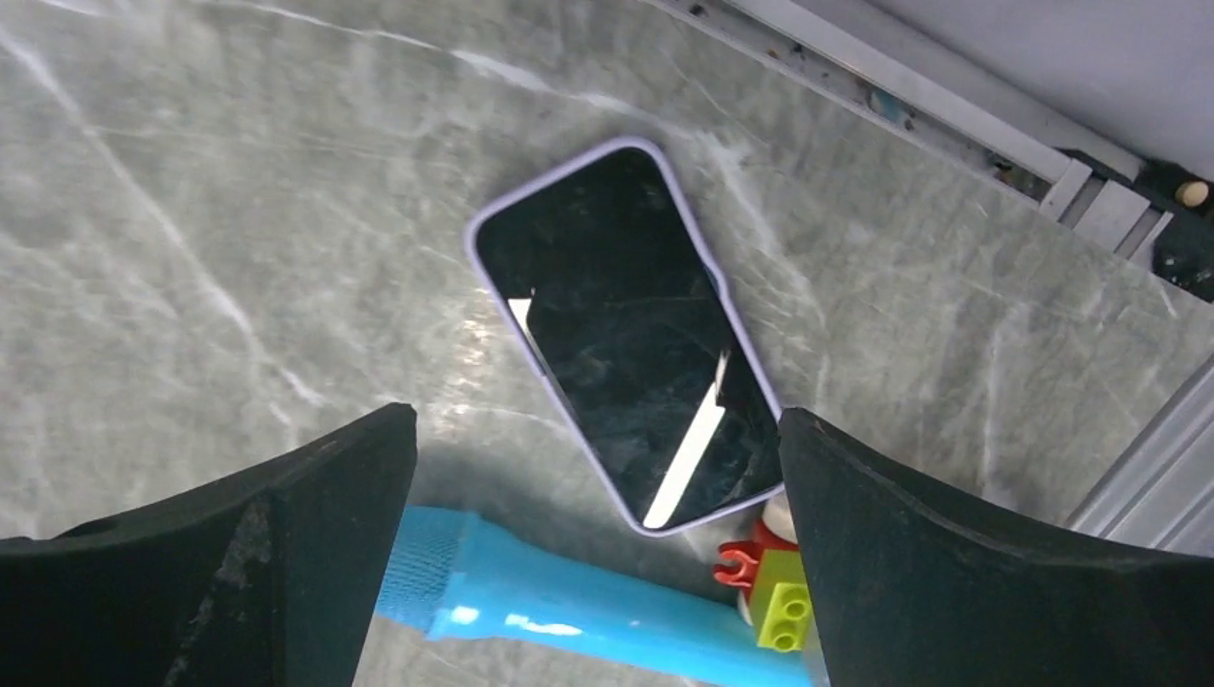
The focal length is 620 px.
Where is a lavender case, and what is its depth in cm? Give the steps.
Pixel: (626, 334)
Edges: (547, 392), (731, 300)
Size in pixels = sqrt((731 - 547)^2 + (392 - 300)^2) = 206 px
Actual size: about 7.6 cm
Depth = focal length * actual size / size in pixels = 620 * 7.6 / 206 = 22.9 cm
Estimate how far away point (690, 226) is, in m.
0.21
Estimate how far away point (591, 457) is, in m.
0.25
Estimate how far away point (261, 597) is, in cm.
8.6
